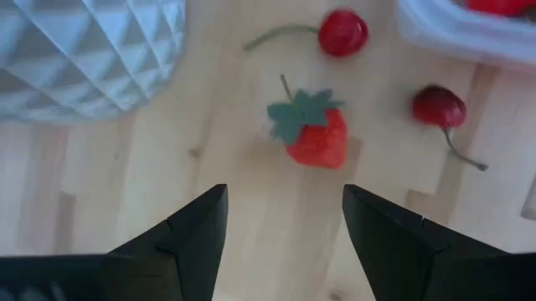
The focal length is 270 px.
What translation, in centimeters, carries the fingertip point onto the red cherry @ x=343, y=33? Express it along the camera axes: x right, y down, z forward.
(2.5, -7.3, 2.0)
